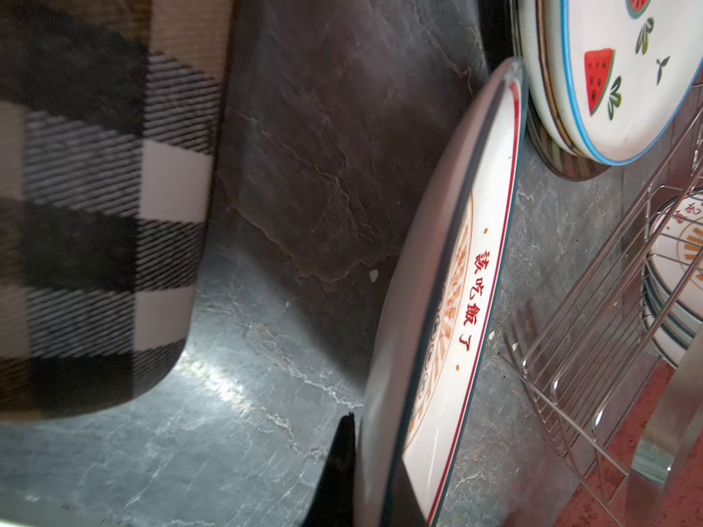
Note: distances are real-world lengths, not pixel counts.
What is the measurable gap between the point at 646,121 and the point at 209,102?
26.9 cm

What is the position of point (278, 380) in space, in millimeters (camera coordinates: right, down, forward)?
(-36, 54, 149)

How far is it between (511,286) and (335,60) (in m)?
0.205

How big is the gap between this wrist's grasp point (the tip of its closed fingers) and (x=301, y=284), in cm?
6.6

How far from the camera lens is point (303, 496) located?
0.602 feet

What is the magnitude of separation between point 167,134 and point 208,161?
1.1 centimetres

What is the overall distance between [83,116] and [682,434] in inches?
10.87

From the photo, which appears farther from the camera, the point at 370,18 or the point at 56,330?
the point at 370,18

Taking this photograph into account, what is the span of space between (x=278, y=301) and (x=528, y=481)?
1.611 feet

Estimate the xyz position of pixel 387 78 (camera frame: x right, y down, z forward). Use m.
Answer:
(0.016, -0.077, 0.130)

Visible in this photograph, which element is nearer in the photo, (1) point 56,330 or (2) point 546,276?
(1) point 56,330

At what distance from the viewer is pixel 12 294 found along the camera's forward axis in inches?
2.49

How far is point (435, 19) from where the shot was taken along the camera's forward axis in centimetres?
13.3

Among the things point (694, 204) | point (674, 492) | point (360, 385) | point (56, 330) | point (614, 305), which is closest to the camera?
point (56, 330)

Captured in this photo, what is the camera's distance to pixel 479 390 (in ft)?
0.852

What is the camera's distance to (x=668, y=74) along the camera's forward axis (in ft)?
0.640

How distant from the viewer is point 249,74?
0.342ft

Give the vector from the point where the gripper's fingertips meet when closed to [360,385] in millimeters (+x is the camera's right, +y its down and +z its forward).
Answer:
(3, 19, 86)

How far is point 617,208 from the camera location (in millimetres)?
304

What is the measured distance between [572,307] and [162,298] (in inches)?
14.90

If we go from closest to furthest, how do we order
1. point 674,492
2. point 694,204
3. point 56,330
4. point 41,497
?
1. point 56,330
2. point 41,497
3. point 694,204
4. point 674,492

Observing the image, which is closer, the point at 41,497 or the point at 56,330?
the point at 56,330

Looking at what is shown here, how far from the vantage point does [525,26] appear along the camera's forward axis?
12.3cm

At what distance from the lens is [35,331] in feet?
0.222

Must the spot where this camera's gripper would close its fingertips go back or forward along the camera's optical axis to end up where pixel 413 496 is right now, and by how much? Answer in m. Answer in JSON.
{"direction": "back", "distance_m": 0.031}

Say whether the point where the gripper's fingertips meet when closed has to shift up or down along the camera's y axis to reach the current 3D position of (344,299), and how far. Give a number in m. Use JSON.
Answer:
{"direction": "up", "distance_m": 0.033}

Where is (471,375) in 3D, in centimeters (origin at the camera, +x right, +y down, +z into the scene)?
(8.3, 7.2, 20.0)
